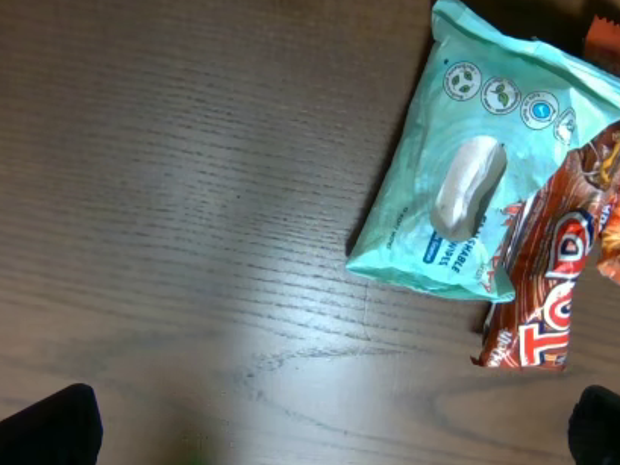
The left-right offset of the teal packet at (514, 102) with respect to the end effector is 6.6 cm right.
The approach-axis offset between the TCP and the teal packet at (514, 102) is 11.2 cm.
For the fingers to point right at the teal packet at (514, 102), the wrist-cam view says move up.
